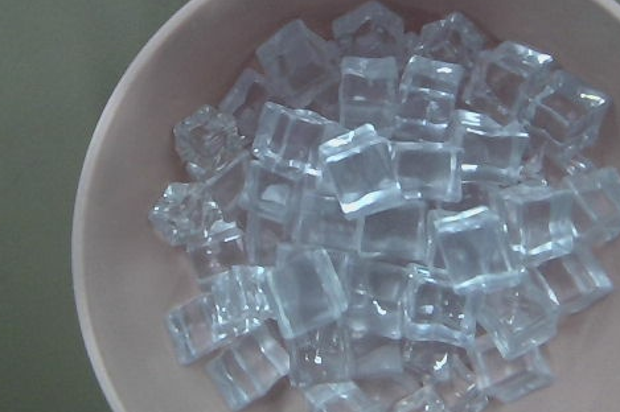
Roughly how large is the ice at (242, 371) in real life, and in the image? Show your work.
True size ≈ 2.8 cm
Edges: (219, 388), (281, 346)
Size in the image = √((281 − 219)² + (388 − 346)²) = 75 px
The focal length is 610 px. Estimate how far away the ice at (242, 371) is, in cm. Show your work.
Distance = focal length × true size / size in the image = 610 × 2.8 / 75 = 22.8 cm
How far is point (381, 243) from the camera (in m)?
0.23
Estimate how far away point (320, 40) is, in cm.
23.4
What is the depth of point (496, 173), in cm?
22.5
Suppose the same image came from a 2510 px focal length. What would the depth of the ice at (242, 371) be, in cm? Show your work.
Distance = focal length × true size / size in the image = 2510 × 2.8 / 75 = 93.7 cm
